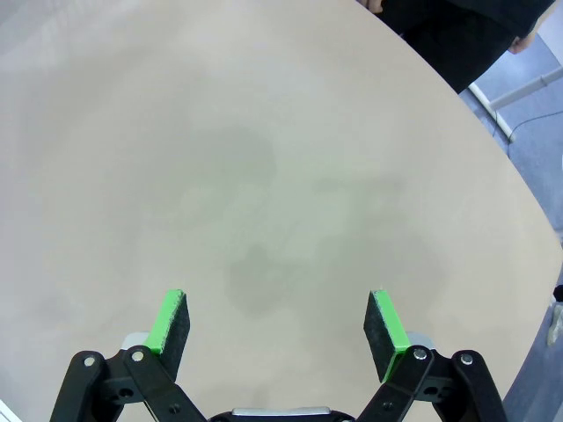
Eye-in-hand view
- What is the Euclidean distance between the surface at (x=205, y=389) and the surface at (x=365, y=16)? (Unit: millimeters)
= 424
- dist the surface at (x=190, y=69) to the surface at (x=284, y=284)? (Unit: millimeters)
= 210
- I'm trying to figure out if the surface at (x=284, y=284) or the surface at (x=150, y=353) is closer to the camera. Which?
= surface at (x=150, y=353)
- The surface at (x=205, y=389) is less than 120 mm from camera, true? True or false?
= false
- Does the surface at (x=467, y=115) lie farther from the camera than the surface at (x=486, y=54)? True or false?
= false
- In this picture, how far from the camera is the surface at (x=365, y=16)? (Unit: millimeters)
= 314
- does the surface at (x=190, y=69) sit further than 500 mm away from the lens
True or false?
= false
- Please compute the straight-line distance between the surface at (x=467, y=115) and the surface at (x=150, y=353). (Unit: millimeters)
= 399
